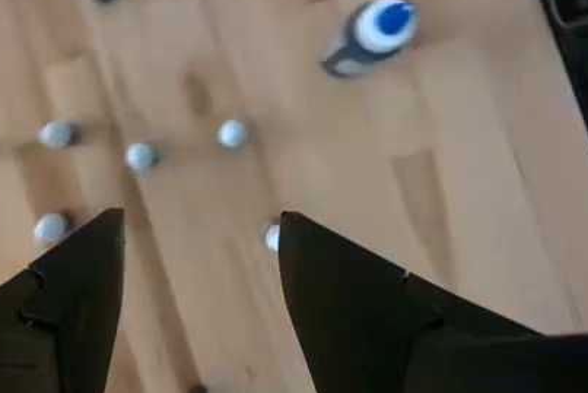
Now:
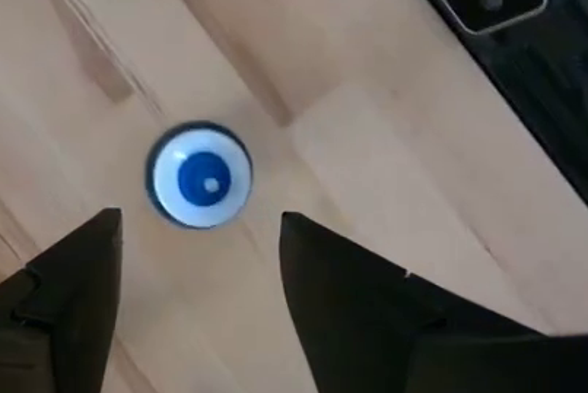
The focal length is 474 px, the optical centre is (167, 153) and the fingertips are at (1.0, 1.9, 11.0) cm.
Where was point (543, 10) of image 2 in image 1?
out of view
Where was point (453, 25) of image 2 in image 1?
[550, 15]
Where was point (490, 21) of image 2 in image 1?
[578, 16]
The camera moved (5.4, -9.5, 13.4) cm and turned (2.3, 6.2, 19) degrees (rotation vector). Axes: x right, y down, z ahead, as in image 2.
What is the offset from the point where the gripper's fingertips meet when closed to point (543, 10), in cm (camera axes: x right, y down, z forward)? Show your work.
Match in image 1: out of view, so can't triangulate
Estimated depth ~ 17.7 cm
Right of the camera ~ 14.3 cm
Down from the camera ~ -5.4 cm
From the fingertips = (right, down, depth) - fingertips = (14.3, -5.4, 17.7) - (1.0, 1.9, 11.0) = (13.3, -7.3, 6.7) cm
Between the fingers? no
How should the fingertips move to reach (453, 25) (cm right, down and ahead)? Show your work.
Match in image 1: (550, 15)
Lens distortion: small
Corrected for the turn = (550, 15) rotated by (-2.3, -6.2, -19) degrees = (412, -55)
Parallax in y = -55 - 25 = -80 px
Pixels from centre = -55 - 153 = -208 px
Depth = (focal length * move down - pixels from centre * move ahead) / parallax = (474 * (-9.5) - (-208) * 13.4) / (-80) = (-4503 - (-2787.2)) / (-80) = -1715.8 / (-80) = 21.4 cm
Right of the camera ~ 13.1 cm
Down from the camera ~ -5.8 cm
From the fingertips = (right, down, depth) - fingertips = (13.1, -5.8, 21.4) - (1.0, 1.9, 11.0) = (12.1, -7.7, 10.4) cm
Between the fingers? no
